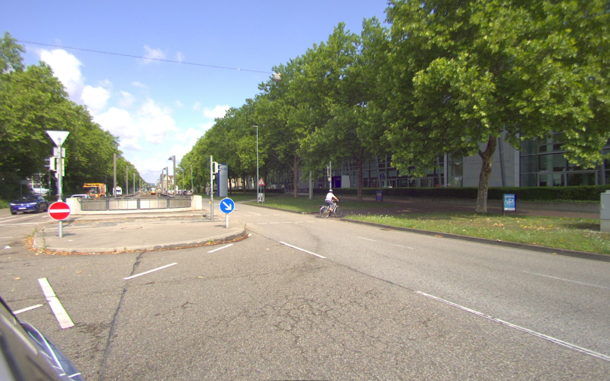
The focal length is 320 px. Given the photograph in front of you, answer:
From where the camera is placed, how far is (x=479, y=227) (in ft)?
51.6

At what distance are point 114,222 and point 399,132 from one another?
16.1m

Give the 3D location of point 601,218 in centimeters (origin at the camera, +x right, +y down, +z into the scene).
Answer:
(1859, 173, 1954)

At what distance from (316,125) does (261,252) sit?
20119mm

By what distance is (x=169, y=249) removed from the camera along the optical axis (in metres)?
9.18

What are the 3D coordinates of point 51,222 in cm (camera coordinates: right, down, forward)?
(-1364, 178, 1740)

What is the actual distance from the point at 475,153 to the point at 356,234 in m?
8.36

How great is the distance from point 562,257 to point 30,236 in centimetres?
1842

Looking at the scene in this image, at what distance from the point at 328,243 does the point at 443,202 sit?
2265cm

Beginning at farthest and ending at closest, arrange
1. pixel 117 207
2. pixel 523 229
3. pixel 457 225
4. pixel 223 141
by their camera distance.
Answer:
pixel 223 141
pixel 117 207
pixel 457 225
pixel 523 229

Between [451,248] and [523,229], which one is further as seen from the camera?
[523,229]

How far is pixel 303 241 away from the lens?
12164 mm

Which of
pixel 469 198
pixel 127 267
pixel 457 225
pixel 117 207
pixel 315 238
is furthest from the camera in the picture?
pixel 469 198

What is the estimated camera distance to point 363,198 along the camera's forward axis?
41790mm

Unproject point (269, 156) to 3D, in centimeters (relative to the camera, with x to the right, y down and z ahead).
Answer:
(-370, -379, 3781)

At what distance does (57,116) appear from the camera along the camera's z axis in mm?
28667

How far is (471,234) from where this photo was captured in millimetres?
13403

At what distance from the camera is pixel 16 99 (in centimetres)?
2921

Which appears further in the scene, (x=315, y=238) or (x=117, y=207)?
(x=117, y=207)

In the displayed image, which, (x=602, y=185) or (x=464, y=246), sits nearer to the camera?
(x=464, y=246)

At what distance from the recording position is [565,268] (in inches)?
321

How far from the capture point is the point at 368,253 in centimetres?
1001

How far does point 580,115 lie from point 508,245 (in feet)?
17.9
